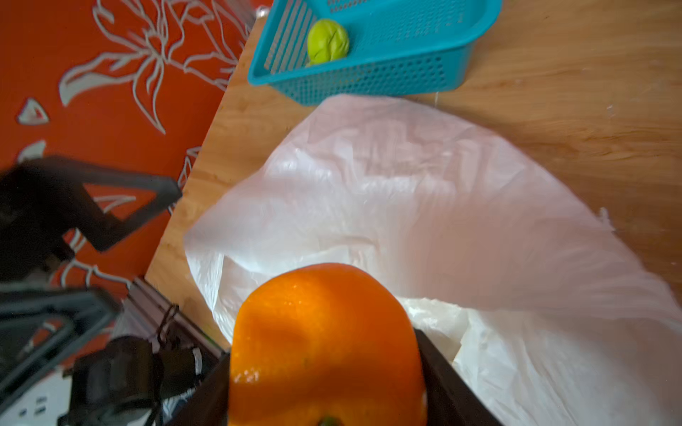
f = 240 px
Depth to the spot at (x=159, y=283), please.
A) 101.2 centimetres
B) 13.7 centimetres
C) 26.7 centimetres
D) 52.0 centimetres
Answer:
D)
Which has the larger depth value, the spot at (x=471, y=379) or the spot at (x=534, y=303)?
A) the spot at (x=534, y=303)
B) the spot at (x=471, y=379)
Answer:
B)
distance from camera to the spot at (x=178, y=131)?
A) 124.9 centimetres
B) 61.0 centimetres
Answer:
B)
